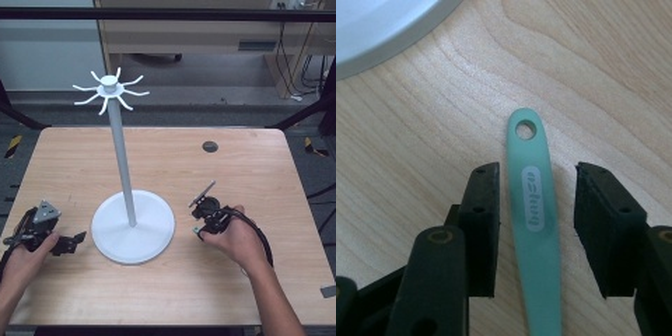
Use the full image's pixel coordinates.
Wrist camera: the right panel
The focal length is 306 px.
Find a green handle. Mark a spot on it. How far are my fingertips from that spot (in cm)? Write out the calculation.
Where the fingertips would meet: at (537, 185), depth ≈ 11.2 cm
Green handle: at (535, 210), depth ≈ 11.9 cm
Forward = object depth − fingertip depth = 11.9 − 11.2 = 0.7 cm
Right of the fingertips ≈ 0.0 cm
Down from the fingertips ≈ 1.0 cm
Total distance = √(forward² + right² + down²) = √(0.7² + 0.0² + 1.0²) = 1.2 cm
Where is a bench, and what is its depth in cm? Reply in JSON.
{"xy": [671, 84], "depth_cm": 12.7}
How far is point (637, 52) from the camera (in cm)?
12.6
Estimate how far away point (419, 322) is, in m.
0.047
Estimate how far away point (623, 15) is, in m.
0.126
